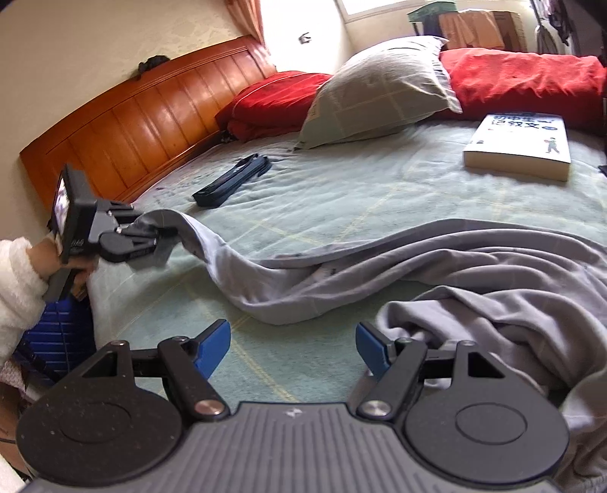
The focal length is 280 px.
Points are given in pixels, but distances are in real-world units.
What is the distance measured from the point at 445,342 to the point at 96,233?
35.7 cm

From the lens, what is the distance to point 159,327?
325mm

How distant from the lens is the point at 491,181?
308 mm

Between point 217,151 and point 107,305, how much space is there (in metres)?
0.938

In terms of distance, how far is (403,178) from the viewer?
0.397 meters

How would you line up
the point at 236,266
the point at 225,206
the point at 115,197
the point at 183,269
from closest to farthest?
the point at 236,266 → the point at 183,269 → the point at 225,206 → the point at 115,197

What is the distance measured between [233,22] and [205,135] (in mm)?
842

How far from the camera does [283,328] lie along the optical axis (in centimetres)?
25.7

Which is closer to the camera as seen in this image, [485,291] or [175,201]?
[485,291]

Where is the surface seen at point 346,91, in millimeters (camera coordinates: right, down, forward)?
(130, -420, 601)

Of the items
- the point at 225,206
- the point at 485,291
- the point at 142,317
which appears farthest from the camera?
the point at 225,206

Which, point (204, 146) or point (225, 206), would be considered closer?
point (225, 206)

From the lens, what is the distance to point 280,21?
1.477 meters

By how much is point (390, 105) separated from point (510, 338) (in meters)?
0.551

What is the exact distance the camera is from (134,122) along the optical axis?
3.437 feet

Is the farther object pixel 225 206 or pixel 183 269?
pixel 225 206

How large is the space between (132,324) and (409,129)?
2.203 ft

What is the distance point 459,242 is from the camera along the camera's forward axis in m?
0.220

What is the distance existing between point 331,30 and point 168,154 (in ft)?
6.012

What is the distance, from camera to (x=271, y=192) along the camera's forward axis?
53.2 centimetres

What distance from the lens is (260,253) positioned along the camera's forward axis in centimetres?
37.4

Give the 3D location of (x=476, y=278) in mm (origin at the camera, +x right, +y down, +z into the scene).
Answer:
(138, 13, 183)

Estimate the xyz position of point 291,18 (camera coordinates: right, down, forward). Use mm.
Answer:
(-22, -1819, 1532)
